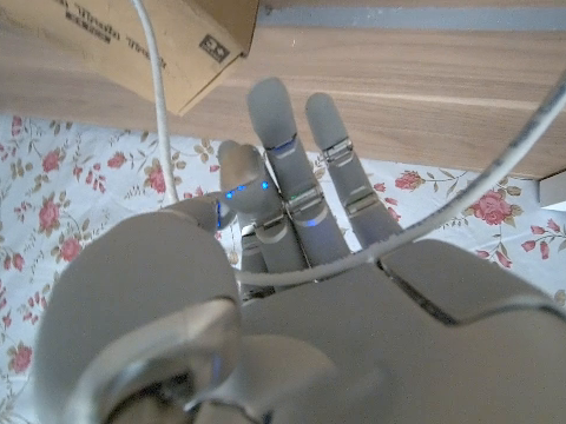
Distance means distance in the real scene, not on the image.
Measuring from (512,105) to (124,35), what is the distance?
0.391 m

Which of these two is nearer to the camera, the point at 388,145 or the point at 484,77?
the point at 484,77

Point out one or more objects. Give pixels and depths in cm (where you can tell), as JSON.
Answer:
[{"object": "cardboard box", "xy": [105, 35], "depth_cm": 20.9}, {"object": "cable", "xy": [459, 200]}]

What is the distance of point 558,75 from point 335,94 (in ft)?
0.666

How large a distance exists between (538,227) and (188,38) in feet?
1.764

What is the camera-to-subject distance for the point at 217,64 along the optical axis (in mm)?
222

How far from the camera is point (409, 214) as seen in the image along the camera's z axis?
17.70 inches

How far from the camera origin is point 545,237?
1.402 feet

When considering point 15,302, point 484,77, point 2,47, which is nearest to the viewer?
point 484,77

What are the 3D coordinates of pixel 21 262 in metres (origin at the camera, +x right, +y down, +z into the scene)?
(-0.580, 0.102, 0.541)

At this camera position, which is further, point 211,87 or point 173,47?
point 211,87

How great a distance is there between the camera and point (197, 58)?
219 millimetres

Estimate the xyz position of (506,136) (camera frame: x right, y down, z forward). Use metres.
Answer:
(0.283, -0.089, 0.359)

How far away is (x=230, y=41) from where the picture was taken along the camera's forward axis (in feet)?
0.653

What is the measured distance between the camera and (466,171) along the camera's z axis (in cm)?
46.3

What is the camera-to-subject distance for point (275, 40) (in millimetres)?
272

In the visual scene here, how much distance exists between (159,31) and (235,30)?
0.059m

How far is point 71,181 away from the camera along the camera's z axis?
0.562 metres
